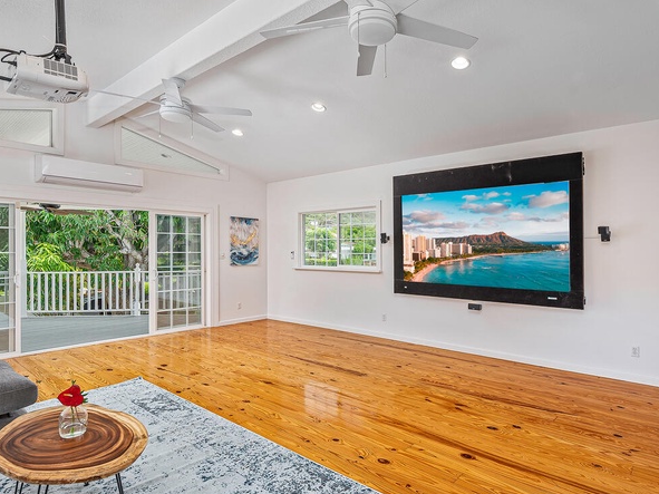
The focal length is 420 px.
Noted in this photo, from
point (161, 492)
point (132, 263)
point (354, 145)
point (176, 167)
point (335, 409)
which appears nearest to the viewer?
point (161, 492)

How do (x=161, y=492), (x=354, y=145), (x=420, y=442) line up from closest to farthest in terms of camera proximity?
(x=161, y=492), (x=420, y=442), (x=354, y=145)

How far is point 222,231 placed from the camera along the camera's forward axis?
714 cm

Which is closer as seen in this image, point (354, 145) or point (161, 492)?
point (161, 492)

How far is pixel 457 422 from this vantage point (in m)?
3.11

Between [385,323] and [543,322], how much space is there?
2.21 meters

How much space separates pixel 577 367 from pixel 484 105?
9.39ft

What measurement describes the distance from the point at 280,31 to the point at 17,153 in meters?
4.25

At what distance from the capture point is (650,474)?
2331 mm

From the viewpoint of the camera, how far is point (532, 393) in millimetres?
3676

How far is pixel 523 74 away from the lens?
3551 mm

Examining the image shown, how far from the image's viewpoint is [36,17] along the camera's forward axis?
325cm

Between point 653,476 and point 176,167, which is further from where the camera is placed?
point 176,167

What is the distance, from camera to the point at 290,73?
4.17 metres

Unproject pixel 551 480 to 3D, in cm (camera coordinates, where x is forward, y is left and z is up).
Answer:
(231, -128, -134)

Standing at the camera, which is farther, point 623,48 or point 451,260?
point 451,260

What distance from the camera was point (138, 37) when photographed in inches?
148

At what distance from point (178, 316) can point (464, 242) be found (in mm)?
4509

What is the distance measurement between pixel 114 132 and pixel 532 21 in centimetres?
520

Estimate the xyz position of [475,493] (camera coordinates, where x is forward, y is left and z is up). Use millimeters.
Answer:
(2202, -798, -1340)

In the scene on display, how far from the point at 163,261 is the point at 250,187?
1974mm

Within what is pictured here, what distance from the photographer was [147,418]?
3.29m

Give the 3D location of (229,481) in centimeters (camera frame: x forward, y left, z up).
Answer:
(239, 57, -134)
